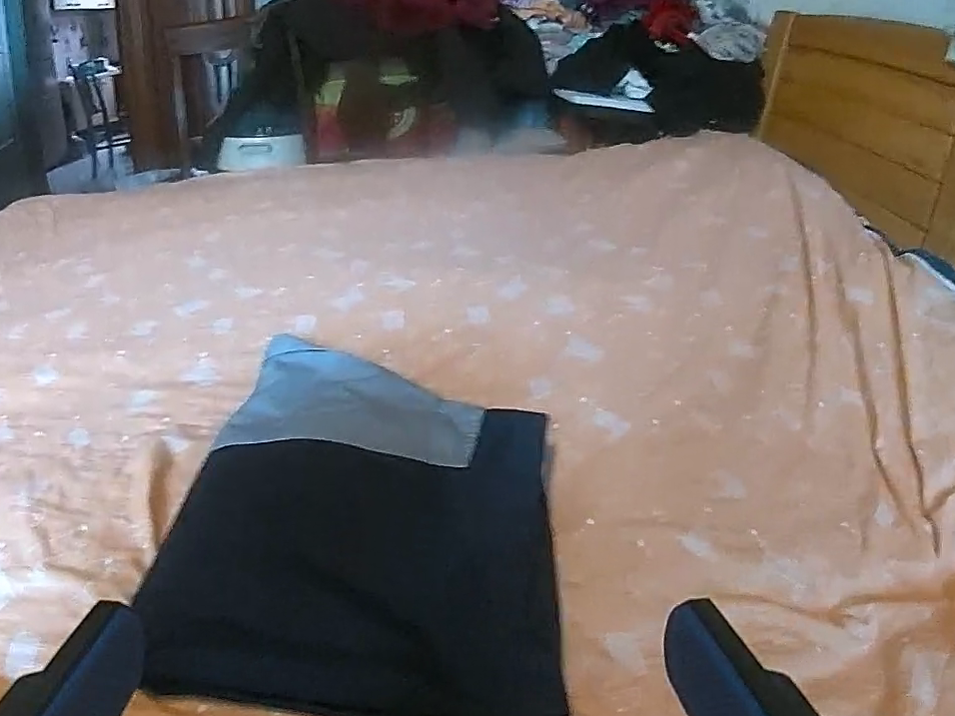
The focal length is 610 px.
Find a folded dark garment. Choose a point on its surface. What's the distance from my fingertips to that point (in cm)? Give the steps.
Where the fingertips would meet: pixel (400, 607), depth ≈ 12.9 cm
Folded dark garment: pixel (360, 576), depth ≈ 35.8 cm
Forward = object depth - fingertip depth = 35.8 - 12.9 = 22.9 cm
Right of the fingertips ≈ -2.2 cm
Down from the fingertips ≈ 4.5 cm
Distance = √(forward² + right² + down²) = √(22.9² + (-2.2)² + 4.5²) = 23.4 cm
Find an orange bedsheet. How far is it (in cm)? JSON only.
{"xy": [709, 426], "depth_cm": 50.9}
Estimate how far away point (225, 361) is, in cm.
62.0
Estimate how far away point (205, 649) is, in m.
0.318
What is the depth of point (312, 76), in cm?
150.3
